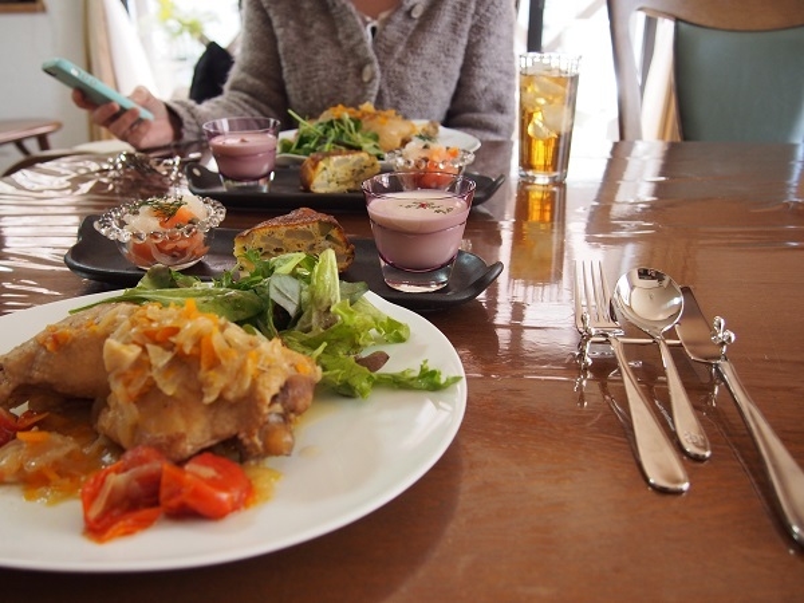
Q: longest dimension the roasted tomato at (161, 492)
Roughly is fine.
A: 7cm
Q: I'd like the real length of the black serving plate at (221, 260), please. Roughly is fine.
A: 27cm
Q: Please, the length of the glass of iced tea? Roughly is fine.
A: 11cm
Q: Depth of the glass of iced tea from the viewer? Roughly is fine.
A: 87cm
